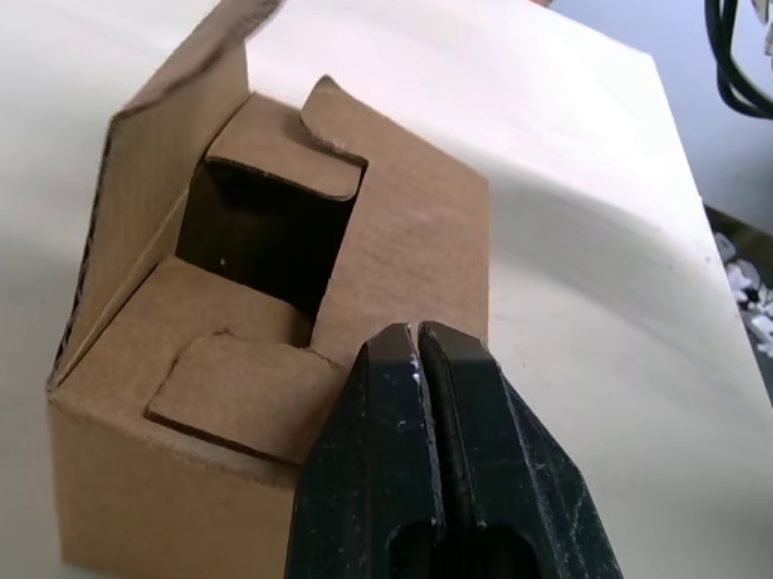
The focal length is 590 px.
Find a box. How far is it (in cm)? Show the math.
Position in the image: (266, 233)
Edge pixels: (61, 544), (381, 116)
Apparent size = √((381 − 61)² + (544 − 116)²) = 534 px
Physical size ≈ 11.3 cm
Distance from the camera = focal length × physical size ÷ apparent size = 590 × 11.3 ÷ 534 = 12.5 cm
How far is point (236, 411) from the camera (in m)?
0.082
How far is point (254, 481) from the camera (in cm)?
8.1
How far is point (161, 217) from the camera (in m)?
0.103
